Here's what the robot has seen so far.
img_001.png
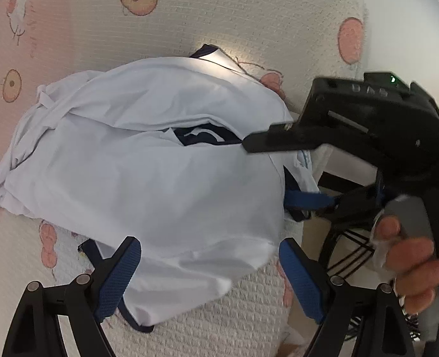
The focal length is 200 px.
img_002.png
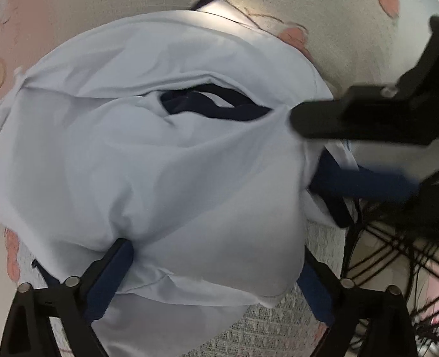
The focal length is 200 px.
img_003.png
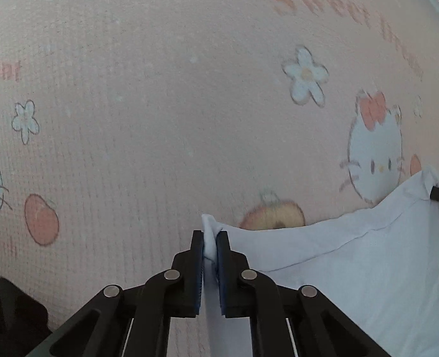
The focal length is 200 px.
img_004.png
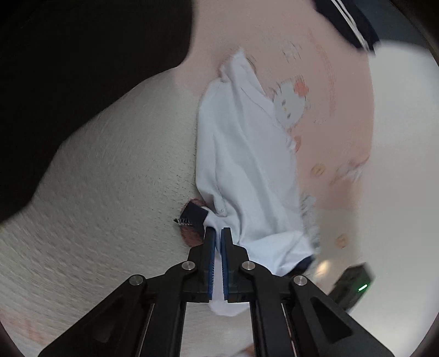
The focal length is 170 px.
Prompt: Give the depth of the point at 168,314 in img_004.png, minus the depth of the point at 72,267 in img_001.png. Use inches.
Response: -4.6 inches

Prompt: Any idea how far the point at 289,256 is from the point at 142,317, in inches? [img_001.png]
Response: 6.4 inches

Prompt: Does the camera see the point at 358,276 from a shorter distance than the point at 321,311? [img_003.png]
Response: no

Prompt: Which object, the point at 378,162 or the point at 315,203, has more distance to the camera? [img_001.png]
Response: the point at 315,203

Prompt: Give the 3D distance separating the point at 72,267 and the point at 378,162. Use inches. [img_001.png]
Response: 12.1 inches

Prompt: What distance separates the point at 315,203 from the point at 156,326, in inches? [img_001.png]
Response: 8.2 inches

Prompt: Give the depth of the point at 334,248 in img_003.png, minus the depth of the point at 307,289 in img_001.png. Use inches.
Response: 3.3 inches

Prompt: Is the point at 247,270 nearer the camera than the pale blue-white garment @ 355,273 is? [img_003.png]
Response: yes

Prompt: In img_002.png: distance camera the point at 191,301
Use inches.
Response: 3.7 inches

